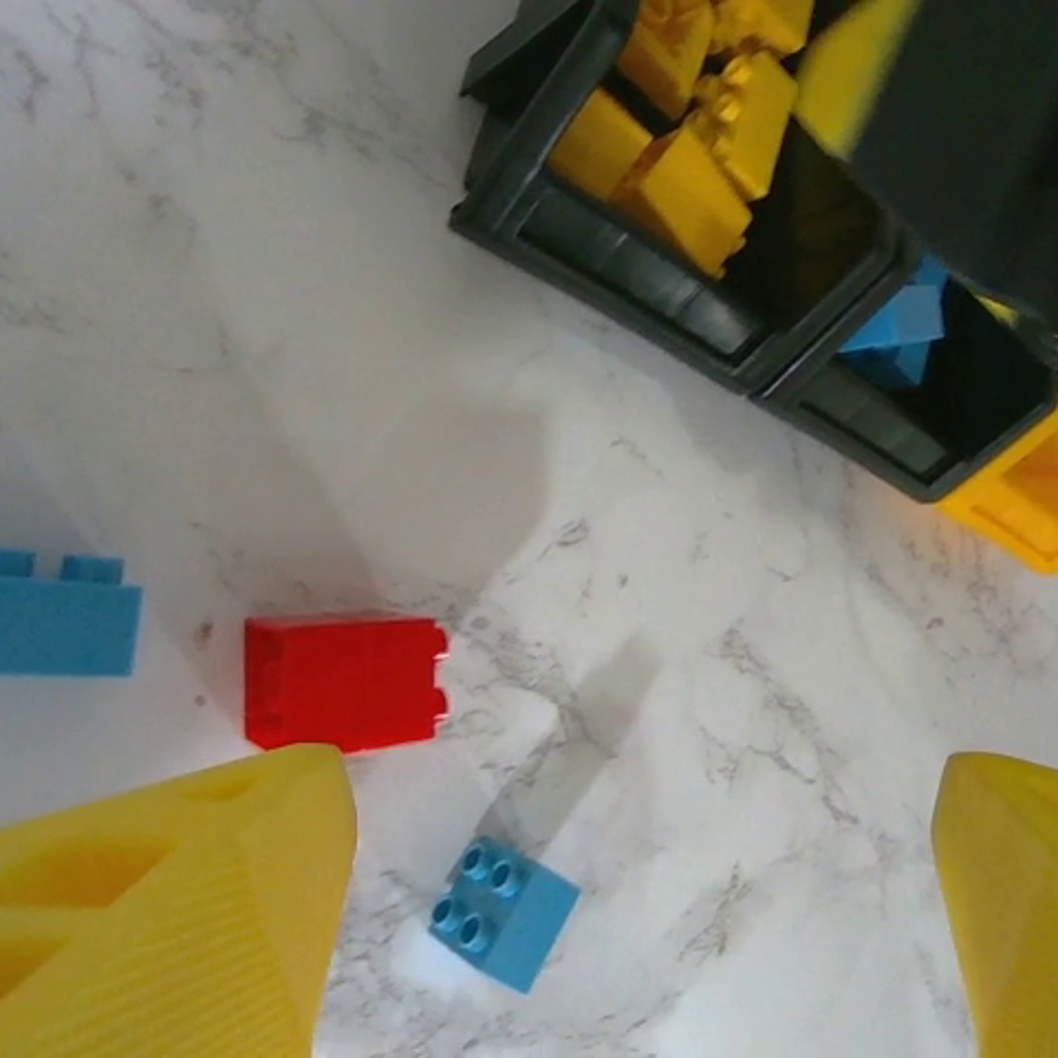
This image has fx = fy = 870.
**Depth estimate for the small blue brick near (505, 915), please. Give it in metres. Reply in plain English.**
Looking through the camera, the small blue brick near (505, 915) is about 0.235m away.

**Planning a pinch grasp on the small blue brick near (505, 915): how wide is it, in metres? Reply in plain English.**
To fit around the small blue brick near (505, 915), the fingers should spread 0.037m.

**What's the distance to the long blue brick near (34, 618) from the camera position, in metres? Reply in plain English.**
As far as I can tell, the long blue brick near (34, 618) is 0.166m from the camera.

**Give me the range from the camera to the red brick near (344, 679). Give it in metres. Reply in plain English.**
The red brick near (344, 679) sits 0.205m from the camera.

